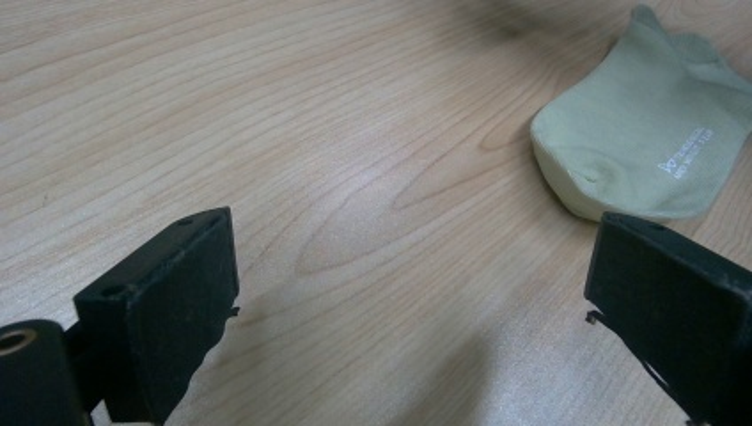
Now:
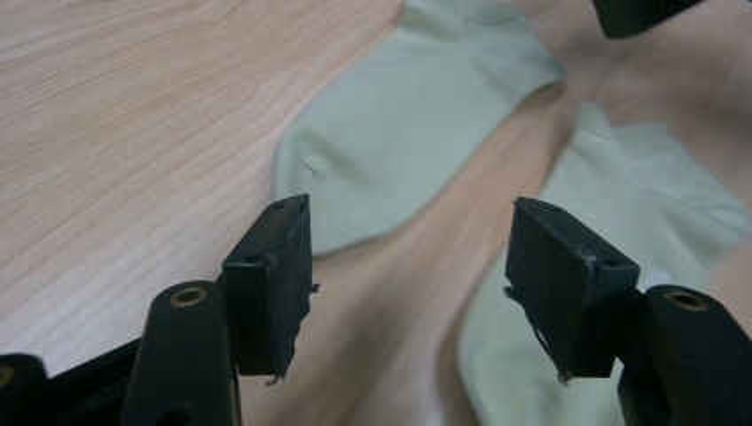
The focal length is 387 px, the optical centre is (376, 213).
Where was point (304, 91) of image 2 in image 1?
out of view
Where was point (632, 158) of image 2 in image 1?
[679, 58]
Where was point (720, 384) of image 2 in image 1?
on the gripper
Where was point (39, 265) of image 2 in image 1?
[200, 27]
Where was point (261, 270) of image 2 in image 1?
on the gripper
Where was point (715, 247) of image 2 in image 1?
out of view
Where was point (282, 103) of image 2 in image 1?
out of view
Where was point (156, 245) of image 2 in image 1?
[287, 34]
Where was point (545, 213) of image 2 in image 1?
on the gripper
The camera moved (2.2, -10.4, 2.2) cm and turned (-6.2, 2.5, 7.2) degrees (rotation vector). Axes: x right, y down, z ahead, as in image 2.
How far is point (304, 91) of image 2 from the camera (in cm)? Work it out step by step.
Match in image 1: out of view, so can't triangulate
Depth ≈ 18.4 cm
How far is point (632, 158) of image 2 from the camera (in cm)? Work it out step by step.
Match in image 1: (679, 58)
Lens distortion: small
With the camera's turn undone = (679, 58) rotated by (6.2, -2.5, -7.2) degrees = (644, -24)
Disparity in y = -24 - 158 = -182 px
Pixels from centre = -24 - 213 = -237 px
Depth = (focal length × move down - pixels from centre × move ahead) / disparity = (387 × (-10.4) - (-237) × 2.2) / (-182) = (-4024.8 - (-521.4)) / (-182) = -3503.4 / (-182) = 19.2 cm
